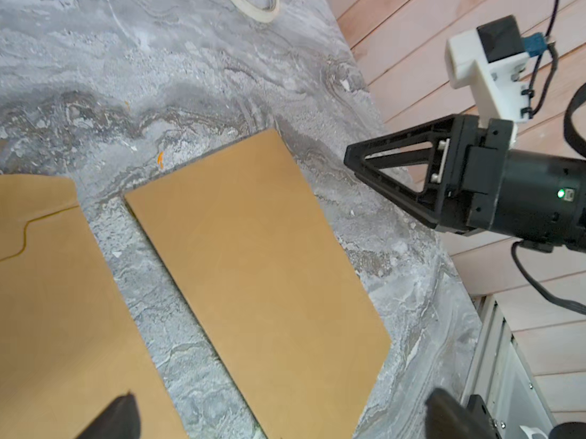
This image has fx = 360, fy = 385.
Query: Give the 3D distance separating pixel (39, 391) and pixel (449, 156). Tell me briefly.
Result: 250 mm
Query: How far does the camera sit from pixel (270, 347)? Tell me briefly.
Result: Estimated at 258 mm.
Query: Which of pixel (189, 30) and pixel (62, 403) is at the greater distance from the camera? Tell me briefly.
Result: Looks like pixel (189, 30).
Query: What distance separates pixel (39, 391) from the camera? Answer in a sentence.
Result: I'd say 161 mm.
Query: How far is pixel (449, 156) from where the picture was taken? Tell me briefly.
Result: Somewhere near 229 mm.
